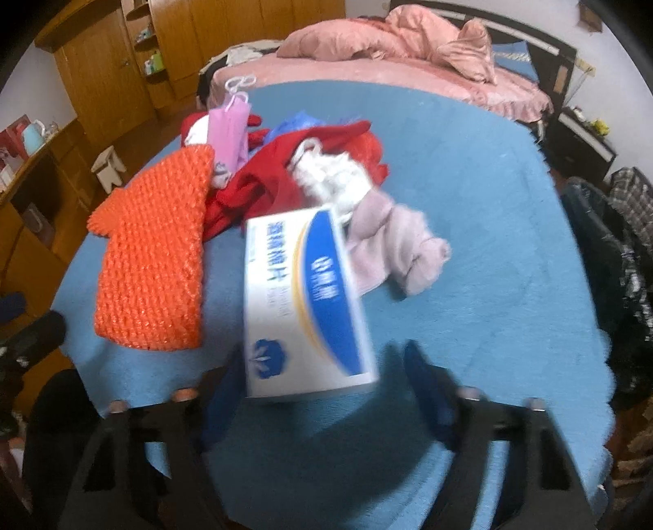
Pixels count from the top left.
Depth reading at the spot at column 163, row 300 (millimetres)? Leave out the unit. 128
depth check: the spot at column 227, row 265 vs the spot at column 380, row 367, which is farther spot at column 227, row 265
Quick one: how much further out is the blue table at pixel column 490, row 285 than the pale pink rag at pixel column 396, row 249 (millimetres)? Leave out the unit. 21
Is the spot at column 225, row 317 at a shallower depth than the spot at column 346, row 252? no
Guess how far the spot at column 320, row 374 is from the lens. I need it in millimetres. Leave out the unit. 97
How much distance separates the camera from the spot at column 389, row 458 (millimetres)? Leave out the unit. 100
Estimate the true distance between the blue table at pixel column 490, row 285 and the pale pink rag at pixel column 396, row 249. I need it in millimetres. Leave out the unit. 83
